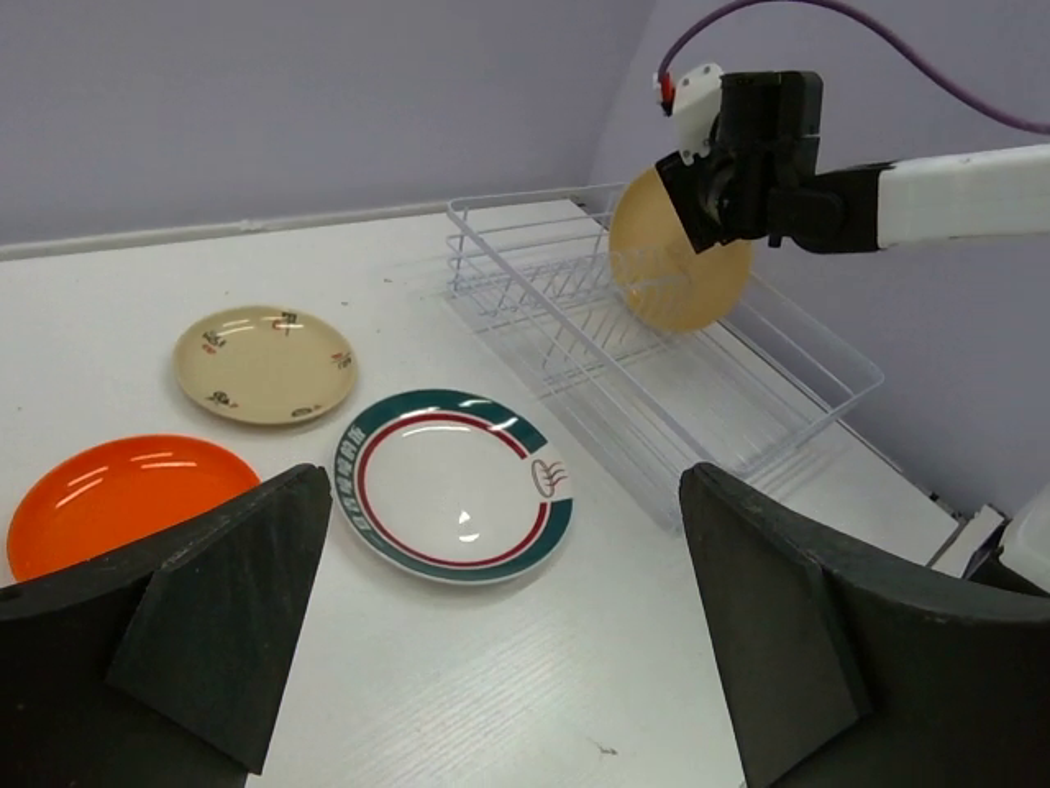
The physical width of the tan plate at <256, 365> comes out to 148 millimetres.
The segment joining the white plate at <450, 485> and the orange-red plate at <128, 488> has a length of 234 millimetres.
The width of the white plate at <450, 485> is 196 millimetres.
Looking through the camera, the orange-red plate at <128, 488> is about 445 millimetres away.
